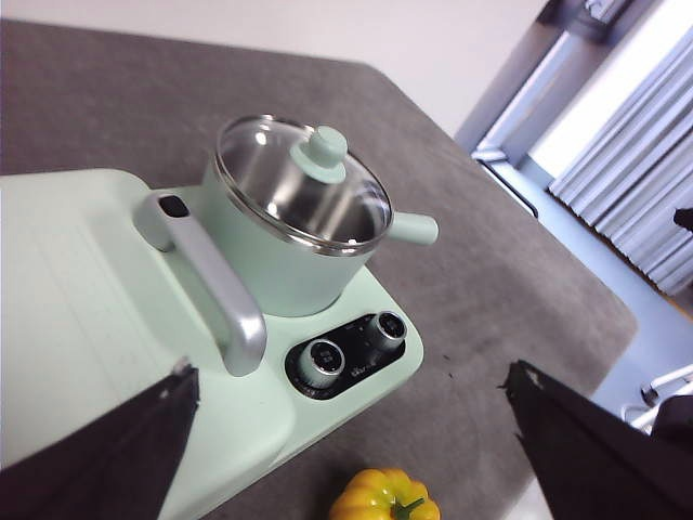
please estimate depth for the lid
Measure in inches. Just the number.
15.2

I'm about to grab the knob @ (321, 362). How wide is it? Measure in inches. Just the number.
1.3

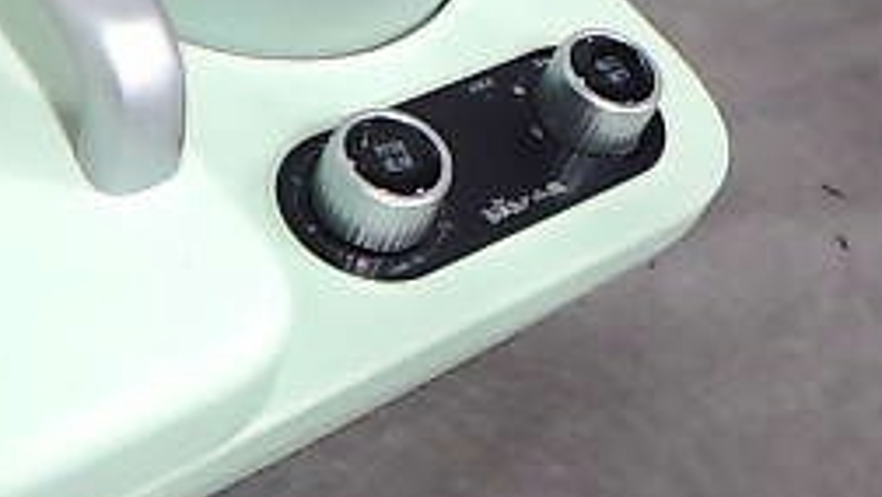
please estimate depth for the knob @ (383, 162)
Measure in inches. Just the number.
16.1

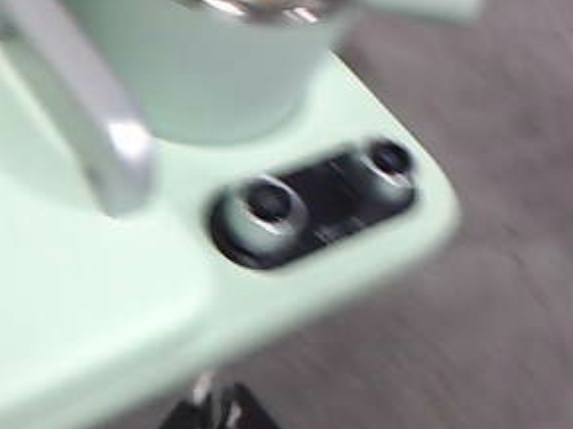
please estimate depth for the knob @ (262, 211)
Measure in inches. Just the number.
16.3

